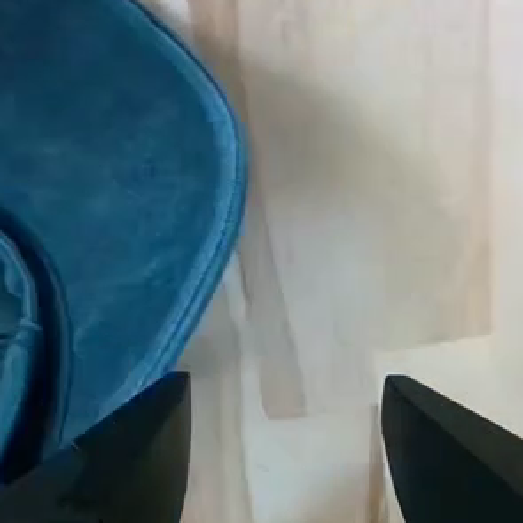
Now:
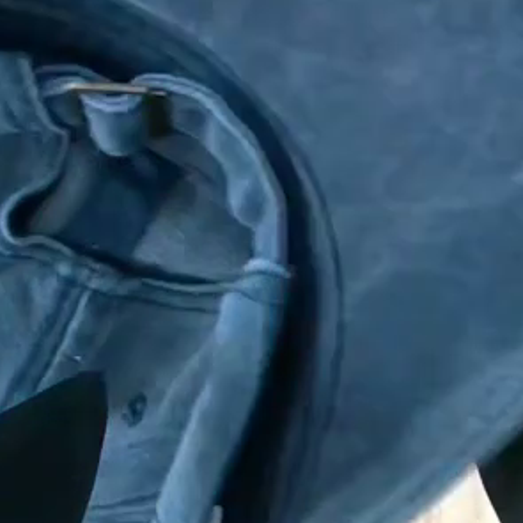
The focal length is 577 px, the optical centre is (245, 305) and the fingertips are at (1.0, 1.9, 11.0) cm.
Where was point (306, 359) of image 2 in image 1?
[55, 381]
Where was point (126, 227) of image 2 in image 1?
out of view
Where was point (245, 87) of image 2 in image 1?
[9, 212]
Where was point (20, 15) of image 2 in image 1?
out of view
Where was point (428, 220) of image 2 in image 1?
[114, 290]
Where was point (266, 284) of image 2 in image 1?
[28, 335]
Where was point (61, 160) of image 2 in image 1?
out of view
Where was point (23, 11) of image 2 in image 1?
out of view
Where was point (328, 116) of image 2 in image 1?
[60, 229]
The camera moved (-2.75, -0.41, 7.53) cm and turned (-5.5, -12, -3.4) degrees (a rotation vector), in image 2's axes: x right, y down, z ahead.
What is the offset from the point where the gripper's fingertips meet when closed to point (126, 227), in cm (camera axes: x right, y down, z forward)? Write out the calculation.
In image 1: out of view, so can't triangulate
Depth ≈ 12.7 cm
Right of the camera = (x − centre x) × depth / focal length = (126 − 245) × 12.7 / 577 = -2.6 cm
Down from the camera = (y − centre y) × depth / focal length = (227 − 305) × 12.7 / 577 = -1.7 cm
From the fingertips = (right, down, depth) − fingertips = (-2.6, -1.7, 12.7) − (1.0, 1.9, 11.0) = (-3.6, -3.6, 1.7) cm
Would closing now pinch that exact spot? no
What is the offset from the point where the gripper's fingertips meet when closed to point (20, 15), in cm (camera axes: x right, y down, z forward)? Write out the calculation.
In image 1: out of view, so can't triangulate
Depth ≈ 11.4 cm
Right of the camera = (x − centre x) × depth / focal length = (20 − 245) × 11.4 / 577 = -4.4 cm
Down from the camera = (y − centre y) × depth / focal length = (15 − 305) × 11.4 / 577 = -5.7 cm
From the fingertips = (right, down, depth) − fingertips = (-4.4, -5.7, 11.4) − (1.0, 1.9, 11.0) = (-5.4, -7.6, 0.4) cm
Would closing now pinch that exact spot? no
